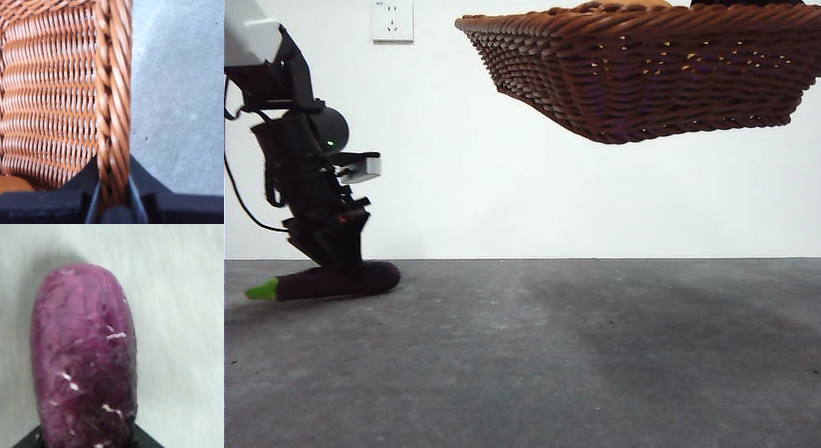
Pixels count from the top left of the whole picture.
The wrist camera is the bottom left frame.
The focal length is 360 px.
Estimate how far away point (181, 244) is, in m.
0.164
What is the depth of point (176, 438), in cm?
16.3
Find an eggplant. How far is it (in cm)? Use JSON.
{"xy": [83, 371], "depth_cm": 10.4}
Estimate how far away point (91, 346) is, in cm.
10.4
